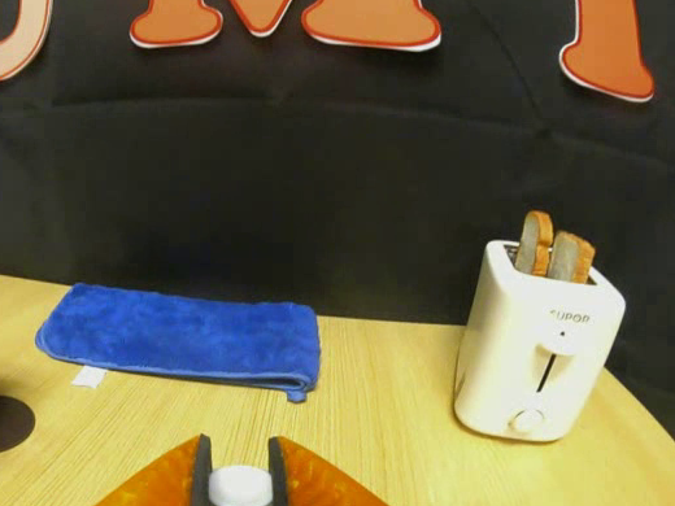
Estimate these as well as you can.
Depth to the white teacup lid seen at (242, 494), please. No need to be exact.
11 cm
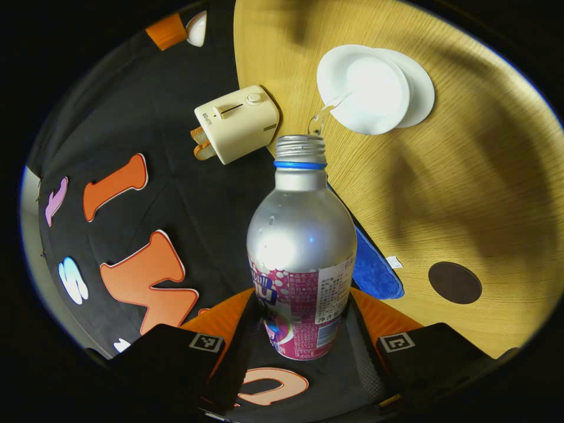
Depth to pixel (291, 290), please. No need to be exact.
8 cm
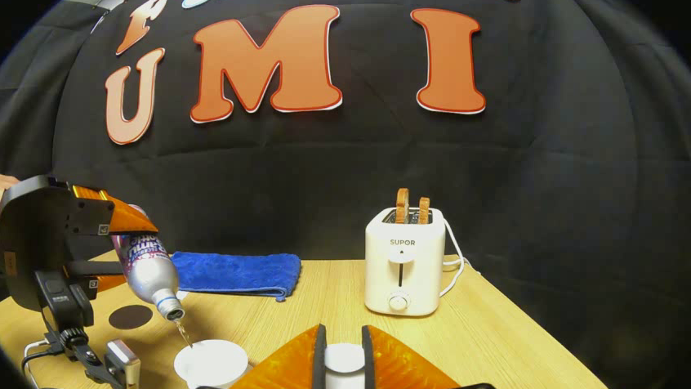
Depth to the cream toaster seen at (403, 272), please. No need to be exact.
35 cm
